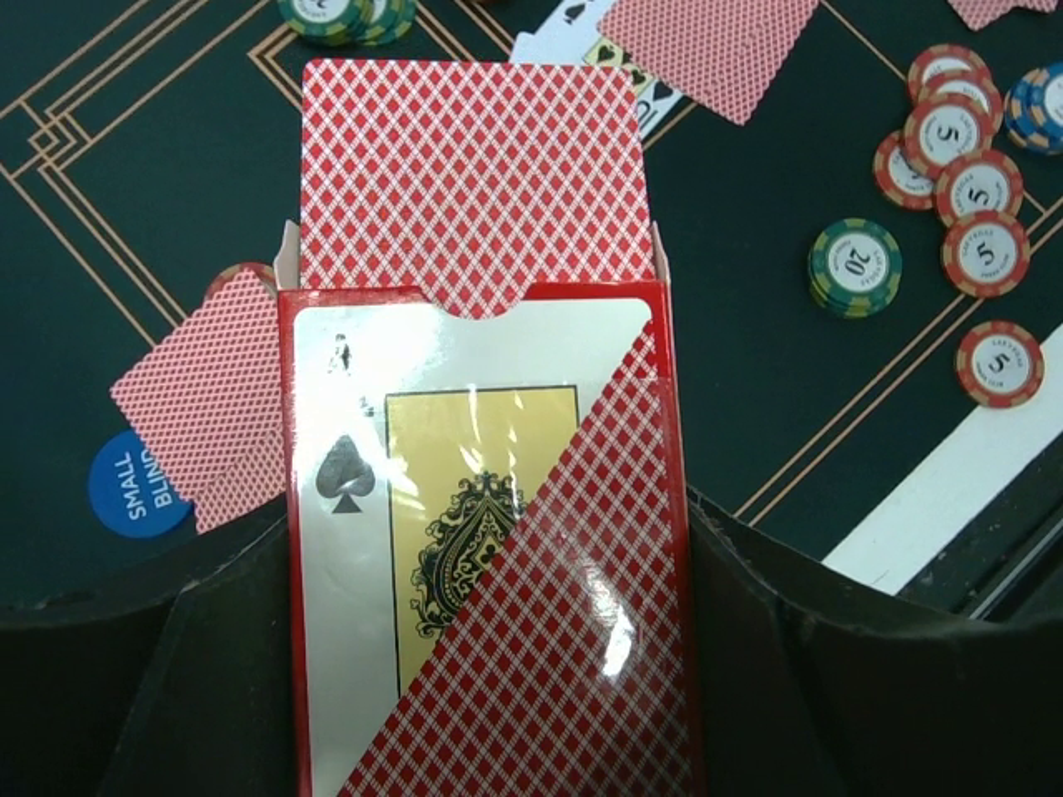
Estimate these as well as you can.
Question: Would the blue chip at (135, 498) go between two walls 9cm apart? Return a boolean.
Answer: True

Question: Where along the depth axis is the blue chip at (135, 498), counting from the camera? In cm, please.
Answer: Around 28.4cm

